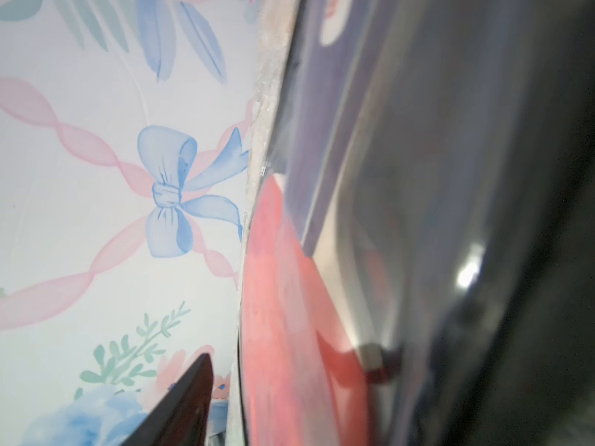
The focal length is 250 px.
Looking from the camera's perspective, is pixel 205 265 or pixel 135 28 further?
pixel 205 265

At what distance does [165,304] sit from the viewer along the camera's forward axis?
0.33 meters

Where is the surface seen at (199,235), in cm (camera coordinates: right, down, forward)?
(-12.9, 1.6, 33.7)

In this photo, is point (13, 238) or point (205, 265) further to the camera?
point (205, 265)

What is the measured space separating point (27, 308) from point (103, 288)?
63mm

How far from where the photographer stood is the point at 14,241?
248mm

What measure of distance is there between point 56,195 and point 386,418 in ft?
1.10

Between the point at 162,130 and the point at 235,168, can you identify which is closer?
the point at 162,130

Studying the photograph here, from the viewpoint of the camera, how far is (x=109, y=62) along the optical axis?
253mm

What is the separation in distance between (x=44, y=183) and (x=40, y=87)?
0.08 metres

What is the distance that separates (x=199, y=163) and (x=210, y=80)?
91 millimetres

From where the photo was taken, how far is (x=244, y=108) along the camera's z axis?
1.073ft

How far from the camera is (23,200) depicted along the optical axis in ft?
0.81

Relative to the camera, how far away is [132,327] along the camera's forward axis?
31.8 centimetres

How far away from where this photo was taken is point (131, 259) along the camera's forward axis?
0.30 metres

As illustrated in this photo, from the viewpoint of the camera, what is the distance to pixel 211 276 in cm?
35.3

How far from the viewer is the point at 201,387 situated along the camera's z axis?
83 mm

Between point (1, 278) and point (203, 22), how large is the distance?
320mm

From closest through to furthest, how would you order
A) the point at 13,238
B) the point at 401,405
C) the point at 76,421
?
1. the point at 401,405
2. the point at 13,238
3. the point at 76,421

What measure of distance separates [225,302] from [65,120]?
259mm

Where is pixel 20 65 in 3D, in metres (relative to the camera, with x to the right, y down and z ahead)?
(-0.243, -0.129, 0.226)

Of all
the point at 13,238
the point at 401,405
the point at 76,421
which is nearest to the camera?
the point at 401,405

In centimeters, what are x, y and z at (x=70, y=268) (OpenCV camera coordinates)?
(-24.2, 4.6, 27.4)
